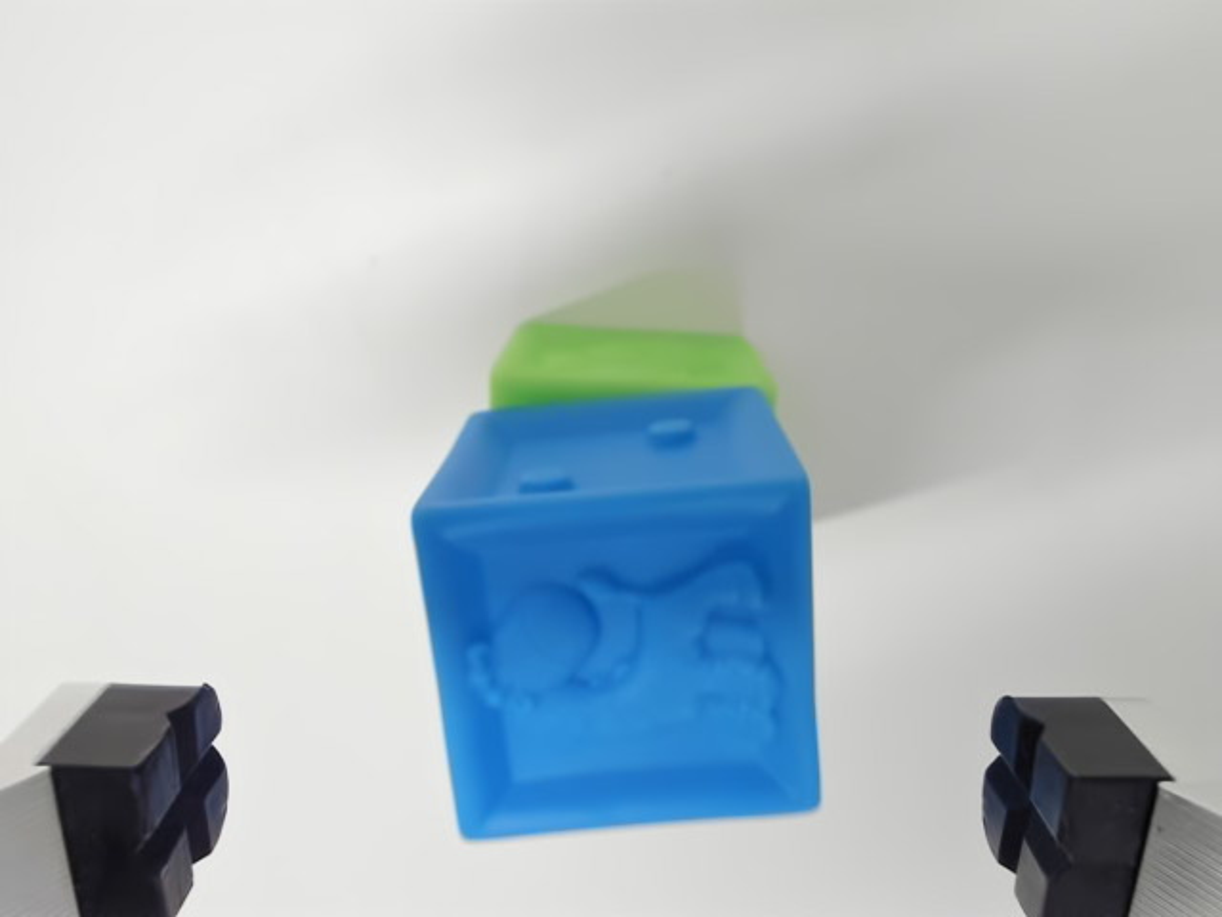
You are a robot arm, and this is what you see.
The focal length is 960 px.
Input: How wide does the blue cube measure?
Output: ~0.053 metres
Input: Tell me how far into the scene the blue cube sits, measured from the camera.
Output: ~0.133 metres
